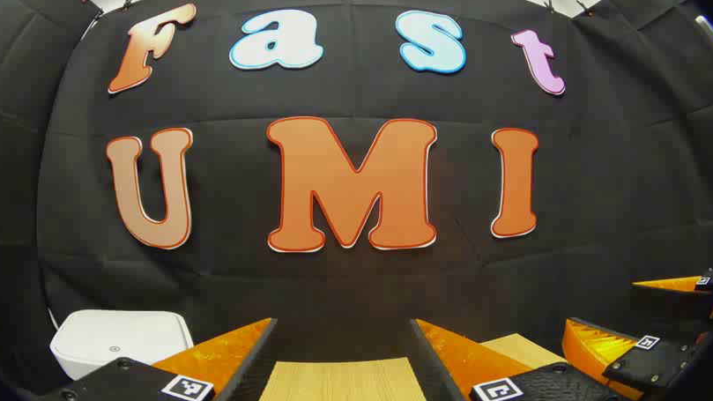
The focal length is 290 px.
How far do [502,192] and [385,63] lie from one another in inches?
19.09

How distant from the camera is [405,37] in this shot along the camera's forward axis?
653mm

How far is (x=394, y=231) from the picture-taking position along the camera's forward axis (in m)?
0.636

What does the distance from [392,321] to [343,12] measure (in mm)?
986

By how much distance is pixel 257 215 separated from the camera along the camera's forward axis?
0.621 metres

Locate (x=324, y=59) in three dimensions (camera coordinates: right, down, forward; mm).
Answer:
(-78, -415, 645)

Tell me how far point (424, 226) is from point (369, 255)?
14.7 centimetres

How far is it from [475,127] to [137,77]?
1.035 m

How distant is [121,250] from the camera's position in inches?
23.38

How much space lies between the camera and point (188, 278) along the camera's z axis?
0.605m

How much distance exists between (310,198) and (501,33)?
846 millimetres

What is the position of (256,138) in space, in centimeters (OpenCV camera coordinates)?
(-23.7, -16.5, 62.2)

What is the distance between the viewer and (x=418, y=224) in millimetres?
640

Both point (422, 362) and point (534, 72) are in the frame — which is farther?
point (534, 72)

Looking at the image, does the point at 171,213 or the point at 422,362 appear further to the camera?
the point at 171,213

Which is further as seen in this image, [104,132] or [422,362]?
[104,132]

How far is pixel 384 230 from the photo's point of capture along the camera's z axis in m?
0.635

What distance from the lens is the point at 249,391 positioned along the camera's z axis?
0.283 feet

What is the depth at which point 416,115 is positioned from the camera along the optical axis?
64.5 cm

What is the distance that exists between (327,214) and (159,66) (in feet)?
2.422

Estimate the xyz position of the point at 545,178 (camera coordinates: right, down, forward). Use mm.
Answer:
(551, -64, 689)
